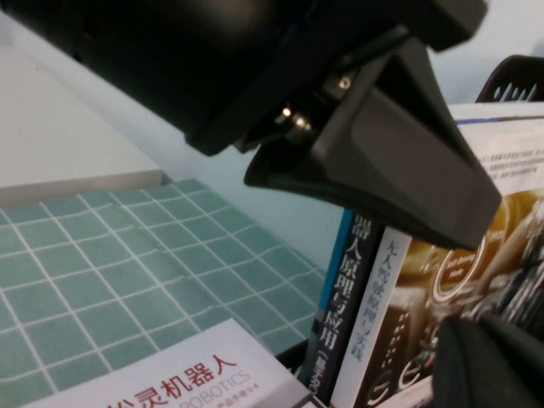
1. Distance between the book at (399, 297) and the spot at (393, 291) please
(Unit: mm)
8 mm
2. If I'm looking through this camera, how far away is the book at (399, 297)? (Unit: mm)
216 mm
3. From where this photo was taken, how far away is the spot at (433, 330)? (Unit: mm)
253 mm
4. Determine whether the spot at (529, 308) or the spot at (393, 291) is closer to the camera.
the spot at (393, 291)
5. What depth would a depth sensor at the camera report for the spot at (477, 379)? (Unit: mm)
85 mm
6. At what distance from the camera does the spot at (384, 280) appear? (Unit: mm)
209 mm
